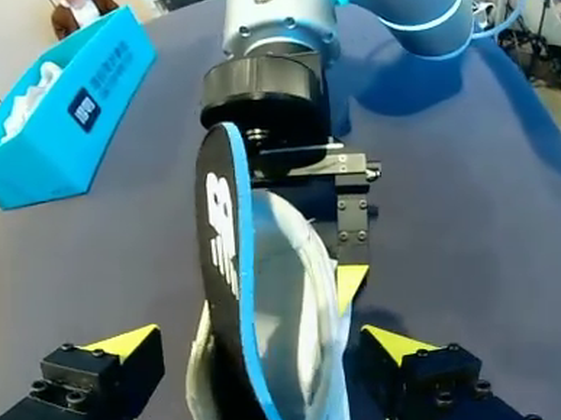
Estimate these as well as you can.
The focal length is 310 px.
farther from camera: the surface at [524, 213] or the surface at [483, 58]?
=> the surface at [483, 58]
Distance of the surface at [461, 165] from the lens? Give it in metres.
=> 0.268 m
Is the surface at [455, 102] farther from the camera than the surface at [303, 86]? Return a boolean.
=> true
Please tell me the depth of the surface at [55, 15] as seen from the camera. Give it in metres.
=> 1.319 m
